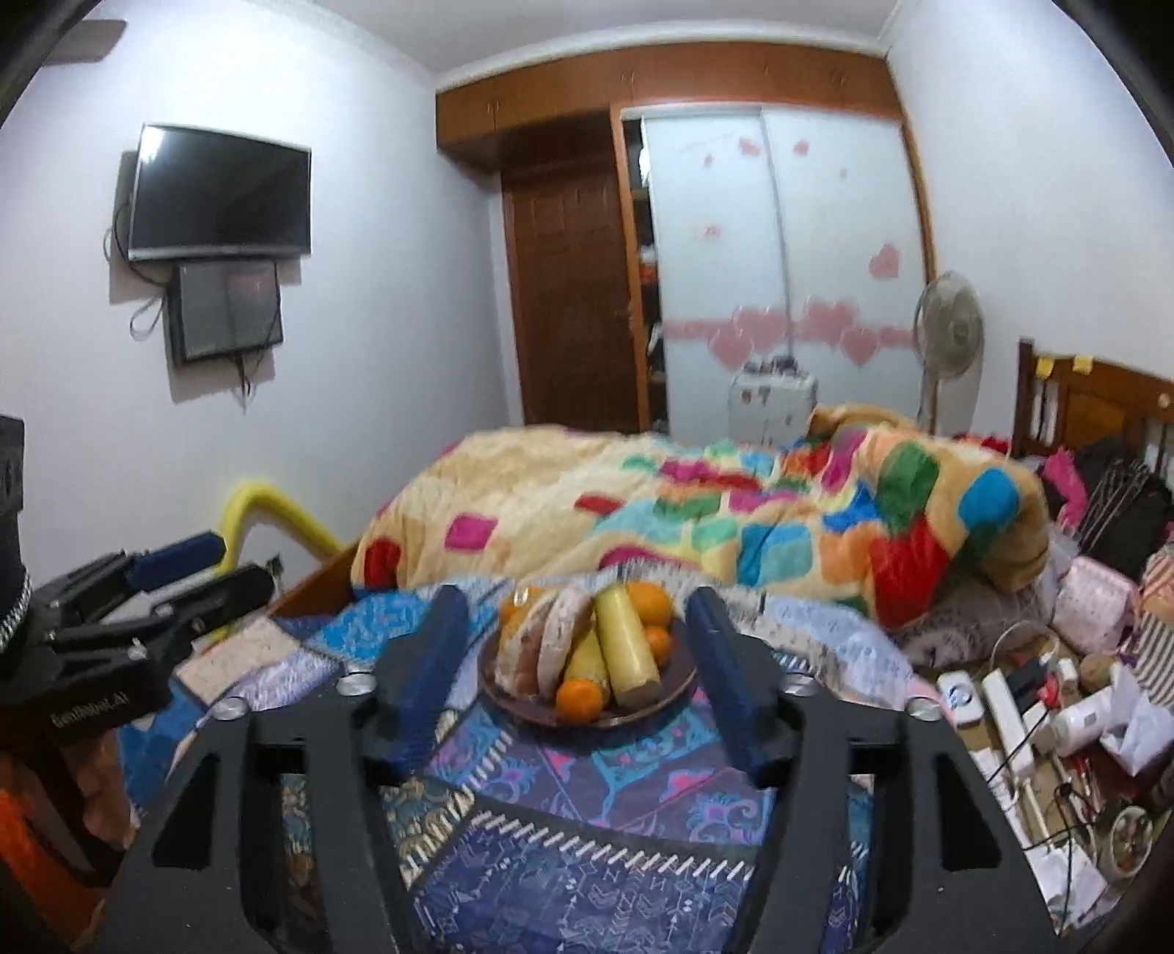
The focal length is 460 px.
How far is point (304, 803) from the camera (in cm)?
22.0
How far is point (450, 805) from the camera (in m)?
0.241
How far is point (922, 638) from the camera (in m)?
0.489
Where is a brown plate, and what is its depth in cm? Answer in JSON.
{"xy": [679, 674], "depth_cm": 33.5}
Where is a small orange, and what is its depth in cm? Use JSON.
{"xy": [654, 604], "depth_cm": 39.3}
